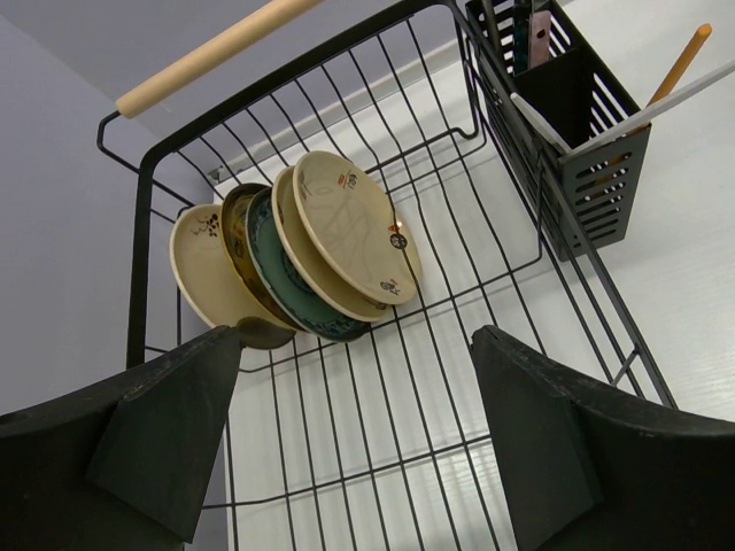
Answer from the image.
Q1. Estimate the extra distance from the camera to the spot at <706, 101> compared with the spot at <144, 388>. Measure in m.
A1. roughly 0.285 m

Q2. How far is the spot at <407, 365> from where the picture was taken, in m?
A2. roughly 0.395 m

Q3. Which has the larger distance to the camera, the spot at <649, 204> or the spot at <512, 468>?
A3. the spot at <649, 204>

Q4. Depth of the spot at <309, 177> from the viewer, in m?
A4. roughly 0.377 m

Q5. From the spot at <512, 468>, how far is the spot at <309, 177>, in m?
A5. roughly 0.310 m

